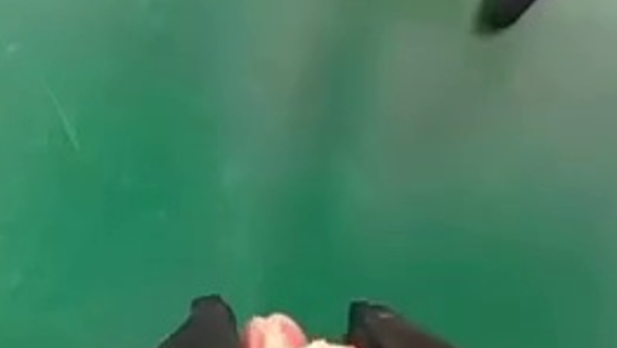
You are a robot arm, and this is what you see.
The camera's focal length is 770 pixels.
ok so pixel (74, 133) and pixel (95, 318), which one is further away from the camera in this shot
pixel (74, 133)
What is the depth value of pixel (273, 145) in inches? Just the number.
5.7
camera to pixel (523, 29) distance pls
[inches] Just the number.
7.9
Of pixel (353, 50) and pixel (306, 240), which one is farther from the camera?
pixel (353, 50)
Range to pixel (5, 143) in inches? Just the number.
5.0
